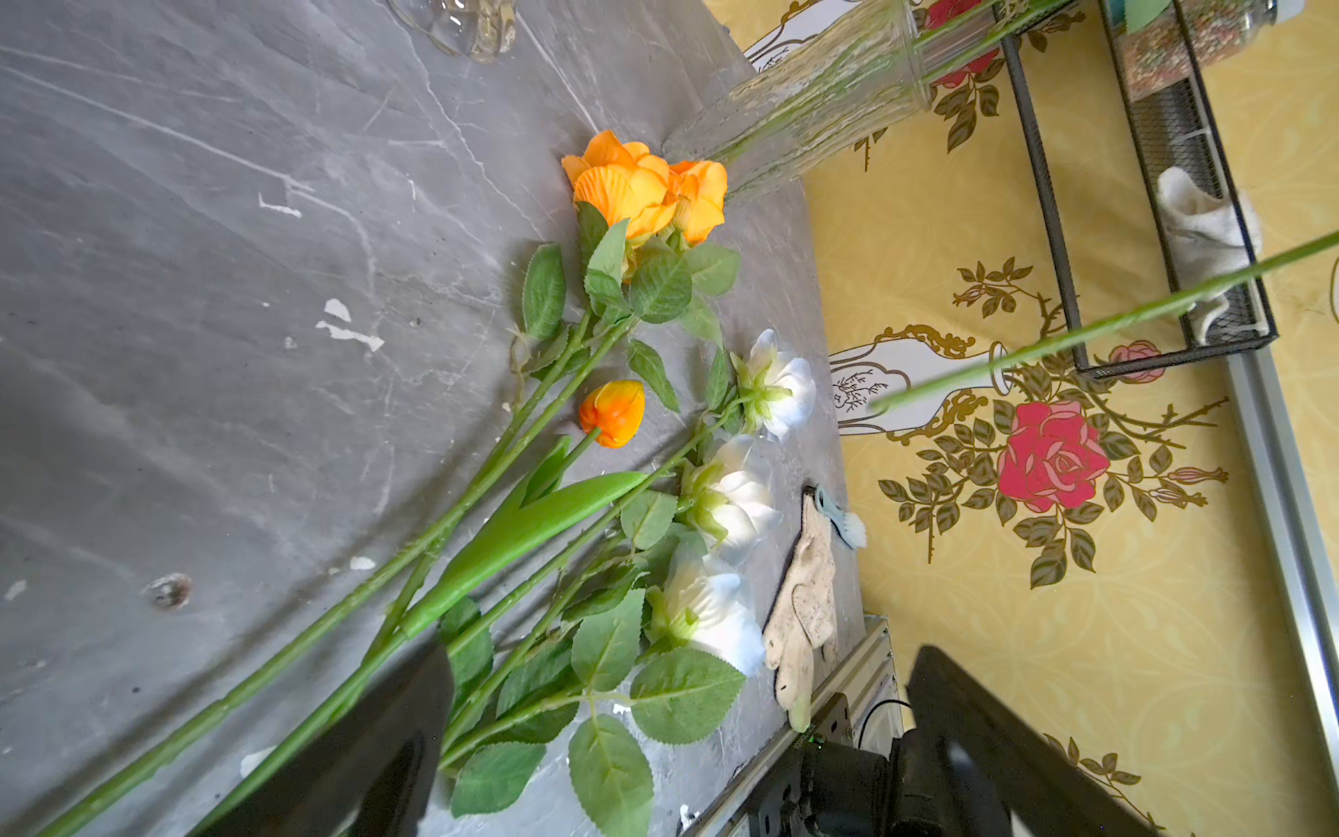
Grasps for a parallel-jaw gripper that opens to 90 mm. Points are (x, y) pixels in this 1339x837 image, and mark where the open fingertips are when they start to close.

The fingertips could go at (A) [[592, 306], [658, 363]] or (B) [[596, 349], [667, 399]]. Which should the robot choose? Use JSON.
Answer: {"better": "B", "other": "slips"}

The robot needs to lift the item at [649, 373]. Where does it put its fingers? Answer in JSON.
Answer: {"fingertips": [[612, 431], [654, 329]]}

